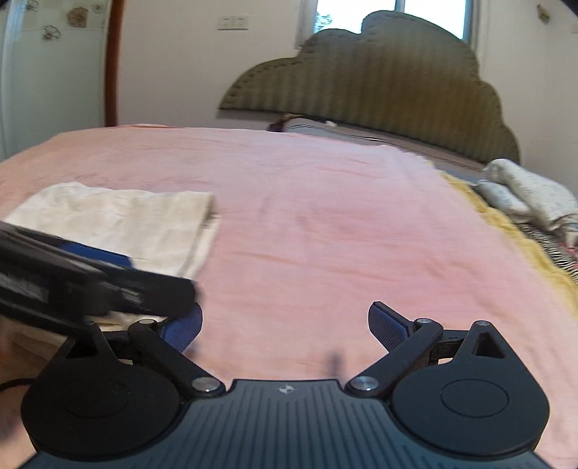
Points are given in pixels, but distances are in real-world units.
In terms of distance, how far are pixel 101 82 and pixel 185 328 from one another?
1.755 meters

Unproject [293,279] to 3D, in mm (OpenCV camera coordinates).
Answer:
(5, 34, 243)

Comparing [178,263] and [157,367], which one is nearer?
[157,367]

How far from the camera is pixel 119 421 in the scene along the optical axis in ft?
0.126

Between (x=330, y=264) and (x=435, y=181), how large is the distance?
492 millimetres

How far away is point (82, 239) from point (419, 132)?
1648 mm

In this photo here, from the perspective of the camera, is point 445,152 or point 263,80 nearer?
point 263,80

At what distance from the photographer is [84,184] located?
352 millimetres

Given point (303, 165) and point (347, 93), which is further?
point (347, 93)

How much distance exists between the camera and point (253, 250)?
27.2 centimetres

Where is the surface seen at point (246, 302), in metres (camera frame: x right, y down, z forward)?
(-0.034, 0.049, 0.212)

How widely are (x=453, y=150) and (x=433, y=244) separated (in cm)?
149.4

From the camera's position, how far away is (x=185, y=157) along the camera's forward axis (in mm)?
488

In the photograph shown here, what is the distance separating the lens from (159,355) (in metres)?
0.066

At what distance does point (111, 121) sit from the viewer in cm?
129.5

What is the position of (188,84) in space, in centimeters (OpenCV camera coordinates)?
(-56.0, -88.2, 125.6)

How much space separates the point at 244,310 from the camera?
0.670 ft

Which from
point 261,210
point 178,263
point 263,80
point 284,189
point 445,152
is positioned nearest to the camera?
point 178,263

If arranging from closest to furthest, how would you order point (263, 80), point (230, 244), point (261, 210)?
1. point (230, 244)
2. point (261, 210)
3. point (263, 80)

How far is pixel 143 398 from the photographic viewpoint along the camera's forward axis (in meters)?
0.047

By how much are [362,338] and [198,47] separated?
1580mm

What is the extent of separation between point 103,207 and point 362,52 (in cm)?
143.8

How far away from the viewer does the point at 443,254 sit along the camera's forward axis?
0.314 m
